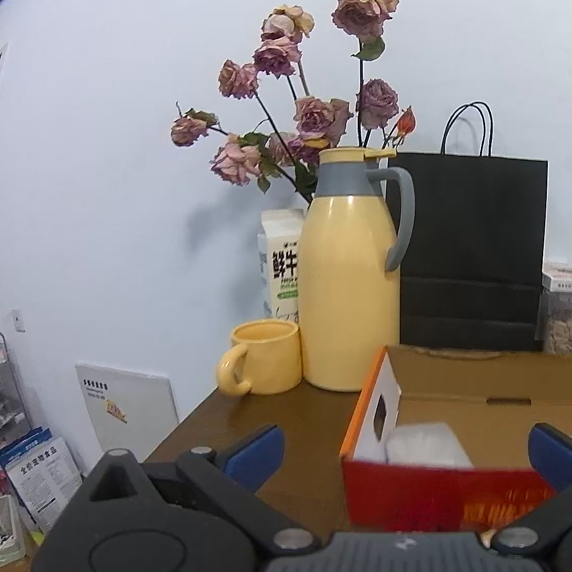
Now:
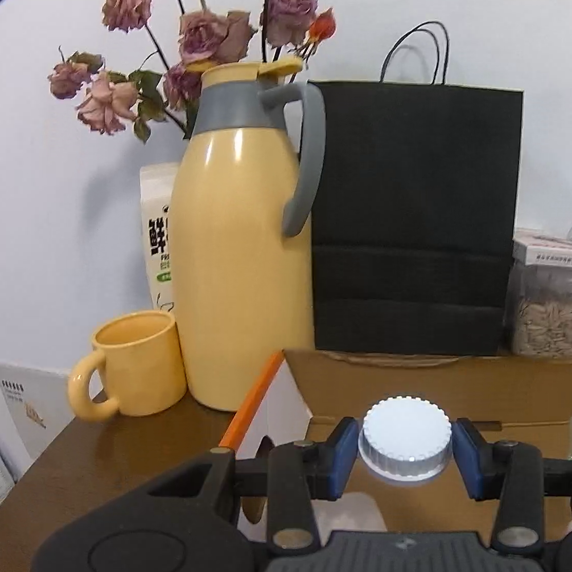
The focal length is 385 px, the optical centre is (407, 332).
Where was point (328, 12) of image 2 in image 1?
[409, 110]
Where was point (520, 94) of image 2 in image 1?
[545, 163]
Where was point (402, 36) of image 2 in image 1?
[456, 109]
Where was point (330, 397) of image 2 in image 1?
[415, 379]
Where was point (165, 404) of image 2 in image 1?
[286, 386]
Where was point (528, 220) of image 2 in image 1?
[557, 256]
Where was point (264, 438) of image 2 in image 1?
[380, 396]
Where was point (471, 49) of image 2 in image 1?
[509, 118]
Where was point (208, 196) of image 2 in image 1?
[334, 241]
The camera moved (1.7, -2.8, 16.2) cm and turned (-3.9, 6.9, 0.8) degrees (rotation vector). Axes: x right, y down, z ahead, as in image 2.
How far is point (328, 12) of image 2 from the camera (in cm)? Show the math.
Same point in image 1: (409, 110)
Lens distortion: too large to triangulate
Depth ≈ 24.8 cm
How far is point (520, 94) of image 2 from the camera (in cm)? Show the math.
Same point in image 1: (545, 163)
Lens distortion: too large to triangulate
Depth ≈ 36.0 cm
